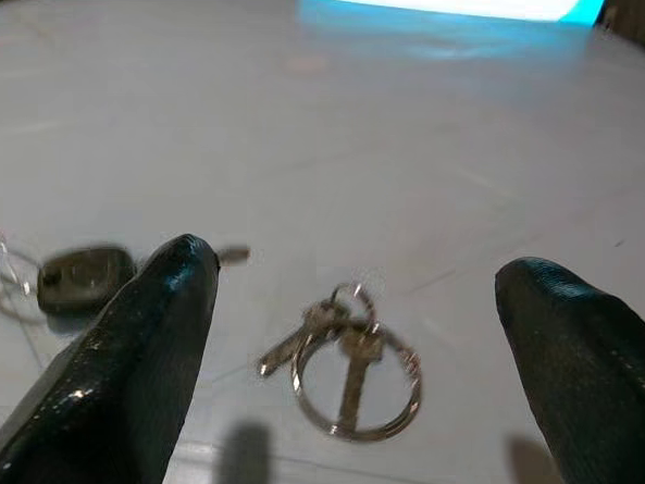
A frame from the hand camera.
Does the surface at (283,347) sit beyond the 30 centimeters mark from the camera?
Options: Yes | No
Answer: No
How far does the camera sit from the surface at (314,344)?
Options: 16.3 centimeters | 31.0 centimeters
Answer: 16.3 centimeters
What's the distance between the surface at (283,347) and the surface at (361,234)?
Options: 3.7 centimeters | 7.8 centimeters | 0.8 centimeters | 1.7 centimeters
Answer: 7.8 centimeters
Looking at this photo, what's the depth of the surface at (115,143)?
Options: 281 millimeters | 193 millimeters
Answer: 281 millimeters
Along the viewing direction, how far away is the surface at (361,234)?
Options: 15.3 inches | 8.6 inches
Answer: 8.6 inches
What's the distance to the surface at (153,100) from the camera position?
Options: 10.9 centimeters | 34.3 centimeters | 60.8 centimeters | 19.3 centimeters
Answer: 34.3 centimeters
